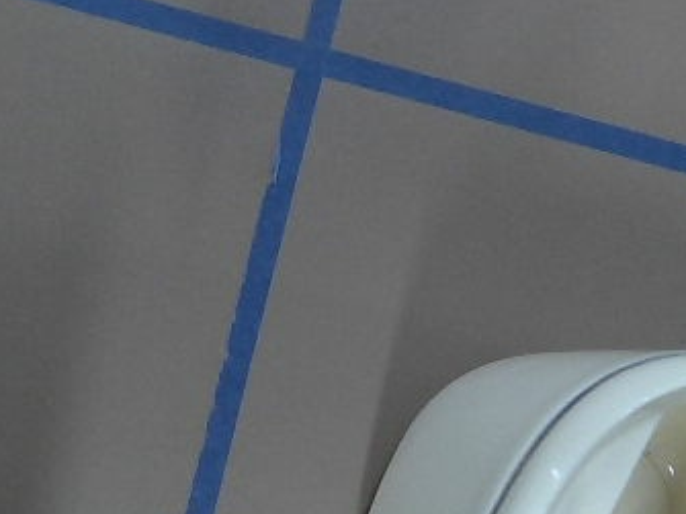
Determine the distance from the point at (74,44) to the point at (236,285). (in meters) About 0.101 m.
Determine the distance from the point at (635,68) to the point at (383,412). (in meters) About 0.155 m.
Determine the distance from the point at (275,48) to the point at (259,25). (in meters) About 0.010 m.
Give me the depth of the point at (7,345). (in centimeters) Roughly 31.9 cm.
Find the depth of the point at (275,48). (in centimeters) It's roughly 34.1 cm from the lens.
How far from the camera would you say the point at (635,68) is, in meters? 0.363 m from the camera.
